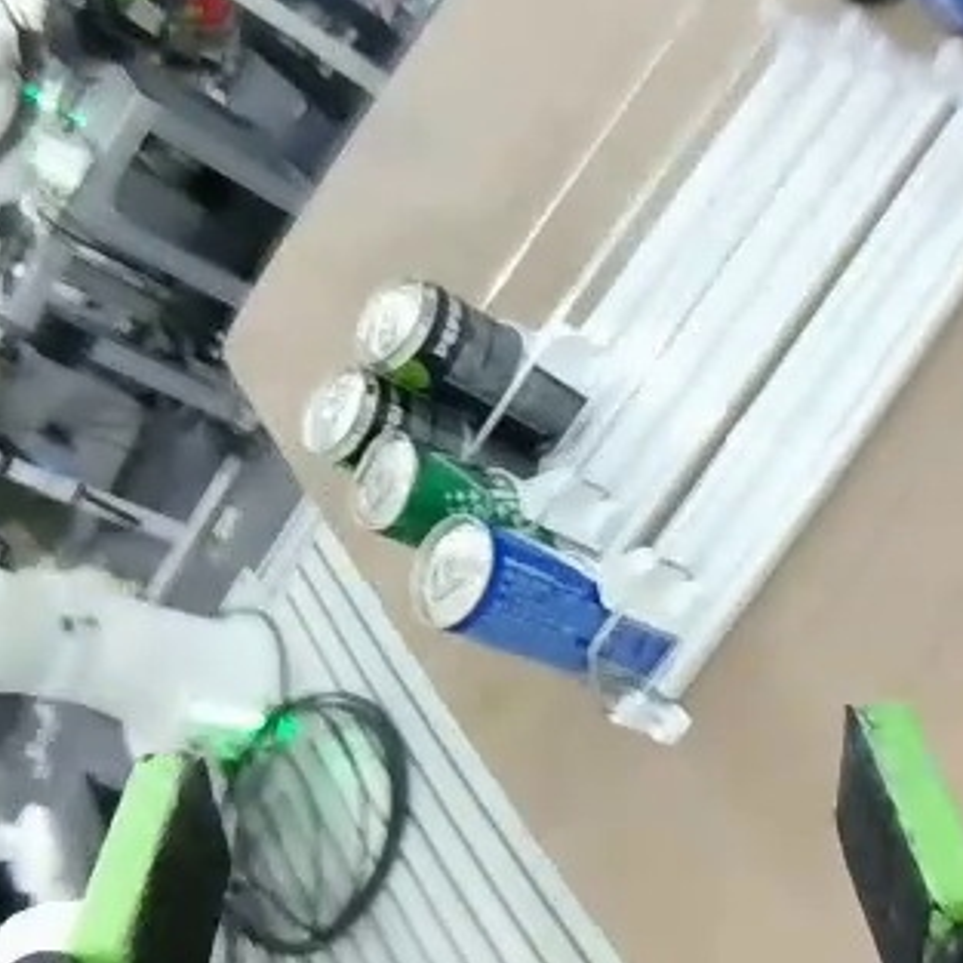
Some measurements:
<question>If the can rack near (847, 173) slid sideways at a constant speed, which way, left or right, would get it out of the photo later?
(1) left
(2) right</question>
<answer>1</answer>
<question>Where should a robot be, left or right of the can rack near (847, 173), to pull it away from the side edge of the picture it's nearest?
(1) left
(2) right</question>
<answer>1</answer>
